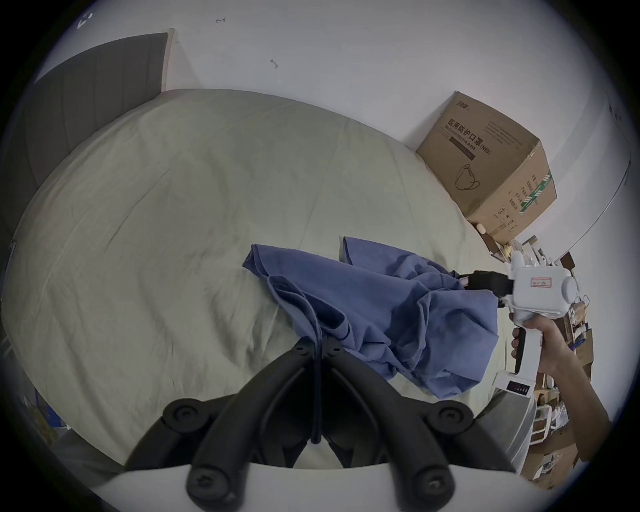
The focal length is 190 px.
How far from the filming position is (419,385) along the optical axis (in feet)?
0.594

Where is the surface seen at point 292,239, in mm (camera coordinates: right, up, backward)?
(-37, 22, -244)

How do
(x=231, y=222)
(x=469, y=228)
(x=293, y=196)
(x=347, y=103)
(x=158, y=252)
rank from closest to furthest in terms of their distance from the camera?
(x=158, y=252) < (x=231, y=222) < (x=293, y=196) < (x=469, y=228) < (x=347, y=103)

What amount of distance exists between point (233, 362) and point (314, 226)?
0.201m

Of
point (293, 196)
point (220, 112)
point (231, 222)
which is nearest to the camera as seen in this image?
point (231, 222)

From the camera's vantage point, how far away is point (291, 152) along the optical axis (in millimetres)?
374

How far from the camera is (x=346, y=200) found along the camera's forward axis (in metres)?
0.337

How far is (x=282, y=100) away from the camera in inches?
25.78

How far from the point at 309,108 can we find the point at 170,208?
767 millimetres

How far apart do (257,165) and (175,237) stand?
19.8 cm

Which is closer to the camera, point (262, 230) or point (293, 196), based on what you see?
point (262, 230)

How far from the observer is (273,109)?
529mm

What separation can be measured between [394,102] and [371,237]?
0.959 metres

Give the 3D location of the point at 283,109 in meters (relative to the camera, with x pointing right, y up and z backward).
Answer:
(-0.139, 0.557, -0.566)

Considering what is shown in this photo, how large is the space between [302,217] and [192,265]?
0.537 feet

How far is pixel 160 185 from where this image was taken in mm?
211

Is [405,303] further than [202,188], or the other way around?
[202,188]

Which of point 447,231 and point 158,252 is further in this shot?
point 447,231

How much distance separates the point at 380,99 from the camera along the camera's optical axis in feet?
2.415

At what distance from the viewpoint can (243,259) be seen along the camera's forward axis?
0.204m

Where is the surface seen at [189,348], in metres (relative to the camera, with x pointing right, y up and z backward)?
(-0.120, -0.084, -0.133)

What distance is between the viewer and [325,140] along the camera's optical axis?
0.480 m

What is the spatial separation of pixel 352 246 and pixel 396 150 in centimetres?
70.8
